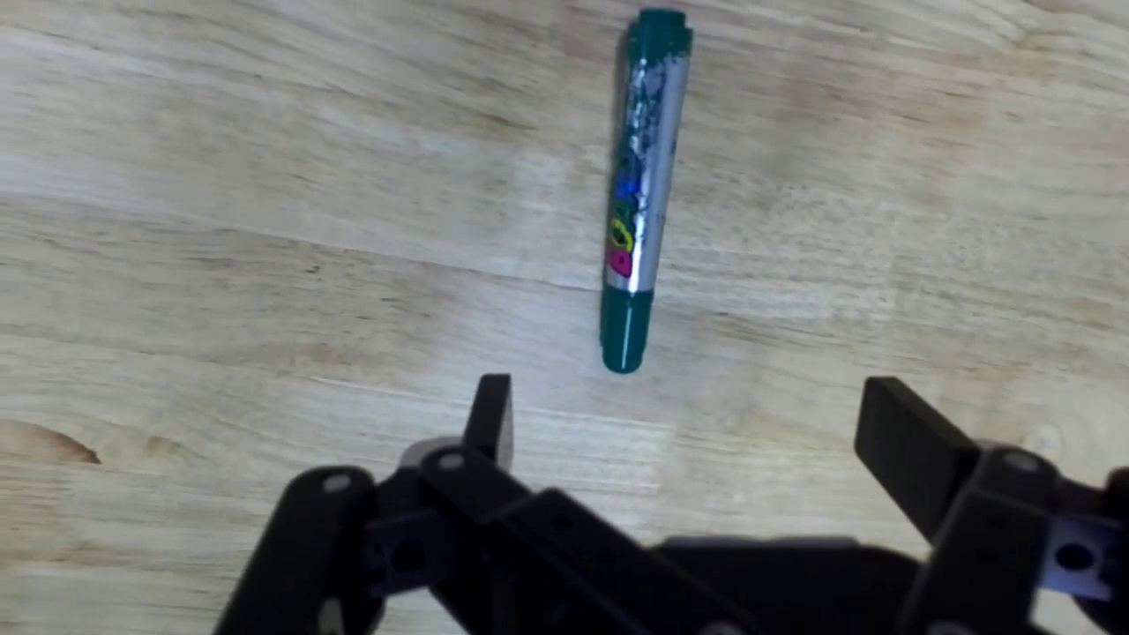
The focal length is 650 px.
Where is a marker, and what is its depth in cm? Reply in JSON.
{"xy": [645, 177], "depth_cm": 20.5}
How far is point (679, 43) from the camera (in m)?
0.191
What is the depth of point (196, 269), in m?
0.223
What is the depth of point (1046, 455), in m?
0.280
